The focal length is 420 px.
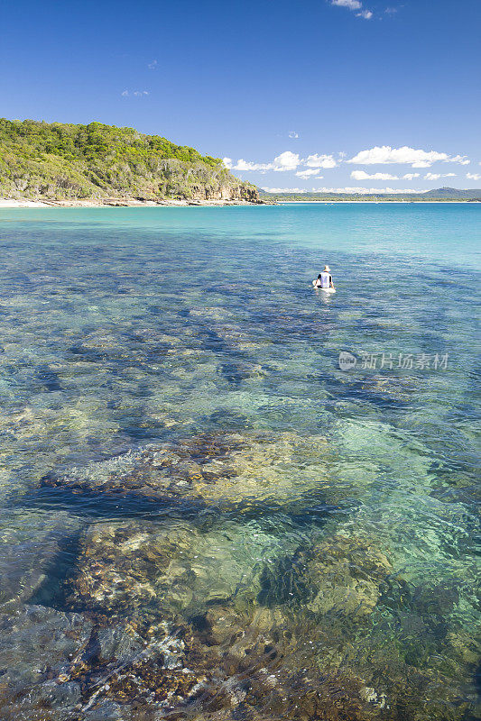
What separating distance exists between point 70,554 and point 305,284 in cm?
2428

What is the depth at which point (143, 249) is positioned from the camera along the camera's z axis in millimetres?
46188

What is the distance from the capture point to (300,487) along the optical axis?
7664 millimetres

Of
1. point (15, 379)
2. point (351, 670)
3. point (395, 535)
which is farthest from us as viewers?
point (15, 379)

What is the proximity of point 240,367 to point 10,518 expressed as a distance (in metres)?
8.03

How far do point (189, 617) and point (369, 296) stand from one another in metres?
22.5

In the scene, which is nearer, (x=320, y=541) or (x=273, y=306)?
(x=320, y=541)

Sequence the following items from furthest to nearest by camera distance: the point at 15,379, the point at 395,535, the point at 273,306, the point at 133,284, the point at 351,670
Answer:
1. the point at 133,284
2. the point at 273,306
3. the point at 15,379
4. the point at 395,535
5. the point at 351,670

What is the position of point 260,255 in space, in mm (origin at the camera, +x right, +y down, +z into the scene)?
(2034, -10771, 43375)

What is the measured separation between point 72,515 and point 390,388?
8.92 meters

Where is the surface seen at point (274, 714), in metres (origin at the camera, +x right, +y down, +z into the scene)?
(0.33, 3.42, 4.08)

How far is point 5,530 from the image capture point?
656 cm

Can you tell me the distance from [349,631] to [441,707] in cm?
110

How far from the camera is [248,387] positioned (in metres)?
12.0

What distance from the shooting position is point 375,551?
626 centimetres

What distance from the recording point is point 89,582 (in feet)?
18.3

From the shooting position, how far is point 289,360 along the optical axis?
1413 cm

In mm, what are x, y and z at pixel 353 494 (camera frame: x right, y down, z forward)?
(2015, 2394, 7562)

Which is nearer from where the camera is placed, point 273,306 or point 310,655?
point 310,655

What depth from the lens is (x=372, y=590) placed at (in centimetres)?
560

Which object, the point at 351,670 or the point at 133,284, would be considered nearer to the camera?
the point at 351,670

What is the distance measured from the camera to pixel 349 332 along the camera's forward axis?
17.7 meters

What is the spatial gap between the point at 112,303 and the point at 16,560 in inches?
687
